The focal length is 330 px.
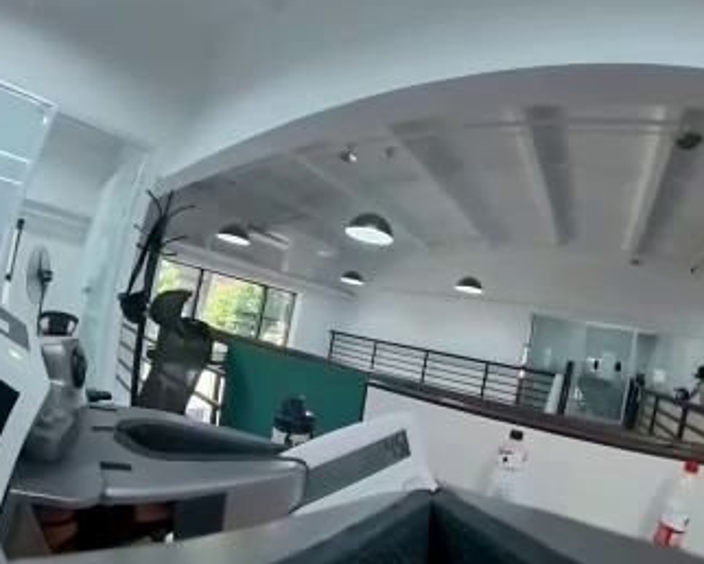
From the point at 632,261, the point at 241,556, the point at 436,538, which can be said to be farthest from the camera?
the point at 632,261

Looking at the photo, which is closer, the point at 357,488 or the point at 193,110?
the point at 357,488

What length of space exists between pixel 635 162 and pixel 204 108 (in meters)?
4.27

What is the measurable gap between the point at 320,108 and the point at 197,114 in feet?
5.98

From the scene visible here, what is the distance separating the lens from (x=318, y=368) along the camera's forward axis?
3.642 feet

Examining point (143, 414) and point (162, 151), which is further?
point (162, 151)

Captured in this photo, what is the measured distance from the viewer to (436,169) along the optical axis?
4.03m

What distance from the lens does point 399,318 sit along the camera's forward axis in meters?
5.90

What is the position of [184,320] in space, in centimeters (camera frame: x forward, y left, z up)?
(129.7, 67.0, -13.7)

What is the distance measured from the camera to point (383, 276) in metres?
6.26

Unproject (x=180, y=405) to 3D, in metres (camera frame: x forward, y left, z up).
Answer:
(1.237, 0.701, -0.464)

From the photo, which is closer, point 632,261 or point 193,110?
point 193,110

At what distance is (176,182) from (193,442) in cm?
325.3

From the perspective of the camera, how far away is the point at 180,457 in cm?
12.6

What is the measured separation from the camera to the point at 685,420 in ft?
6.28

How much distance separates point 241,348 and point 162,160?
2.41 meters

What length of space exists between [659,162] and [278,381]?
12.551ft

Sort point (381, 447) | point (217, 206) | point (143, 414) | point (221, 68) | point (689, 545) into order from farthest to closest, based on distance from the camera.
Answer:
point (217, 206)
point (221, 68)
point (689, 545)
point (381, 447)
point (143, 414)

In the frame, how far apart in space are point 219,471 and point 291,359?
3.591 ft

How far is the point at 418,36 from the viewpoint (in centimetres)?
134.9

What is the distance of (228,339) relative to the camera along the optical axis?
143.1cm

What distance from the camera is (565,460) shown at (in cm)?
58.1

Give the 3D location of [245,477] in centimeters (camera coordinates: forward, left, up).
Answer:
(12.6, 4.8, -8.0)
